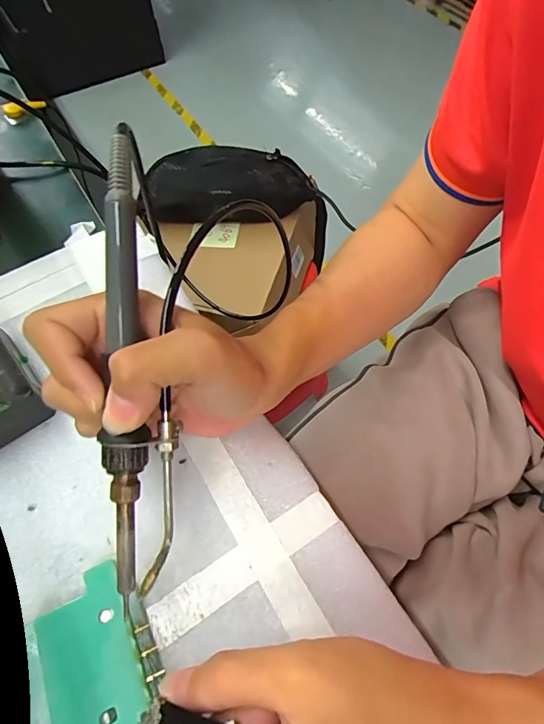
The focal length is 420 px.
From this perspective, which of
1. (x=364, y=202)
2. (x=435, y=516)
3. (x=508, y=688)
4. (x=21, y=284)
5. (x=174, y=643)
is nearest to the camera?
(x=508, y=688)

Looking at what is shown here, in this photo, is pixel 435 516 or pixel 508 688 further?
pixel 435 516

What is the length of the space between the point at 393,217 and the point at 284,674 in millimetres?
324

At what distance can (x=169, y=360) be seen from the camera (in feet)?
0.548

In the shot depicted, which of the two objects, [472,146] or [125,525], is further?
[472,146]

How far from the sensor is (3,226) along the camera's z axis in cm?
35.2

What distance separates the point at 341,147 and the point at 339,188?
16.6 cm

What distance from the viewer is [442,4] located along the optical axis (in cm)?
201.6

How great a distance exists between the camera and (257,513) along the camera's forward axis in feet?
0.752

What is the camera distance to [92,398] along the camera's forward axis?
17.6 cm

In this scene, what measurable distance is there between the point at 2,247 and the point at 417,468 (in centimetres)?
39.0

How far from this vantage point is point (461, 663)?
30.0 centimetres

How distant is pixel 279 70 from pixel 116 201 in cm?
203.7

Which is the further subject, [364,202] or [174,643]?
[364,202]

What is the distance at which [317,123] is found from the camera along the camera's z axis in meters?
1.772

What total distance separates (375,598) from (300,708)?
8.3 centimetres

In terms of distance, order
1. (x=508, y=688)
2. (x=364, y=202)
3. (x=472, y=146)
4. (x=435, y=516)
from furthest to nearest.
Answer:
1. (x=364, y=202)
2. (x=435, y=516)
3. (x=472, y=146)
4. (x=508, y=688)

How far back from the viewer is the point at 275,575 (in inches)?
8.46

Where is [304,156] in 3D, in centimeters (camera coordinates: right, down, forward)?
(13.8, -87.9, 179.4)

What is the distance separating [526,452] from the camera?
0.341m

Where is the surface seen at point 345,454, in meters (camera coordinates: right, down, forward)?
(0.060, 0.076, 0.343)

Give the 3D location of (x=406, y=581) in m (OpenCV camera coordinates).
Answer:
(0.108, 0.176, 0.336)

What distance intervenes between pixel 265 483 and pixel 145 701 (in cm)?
11.0
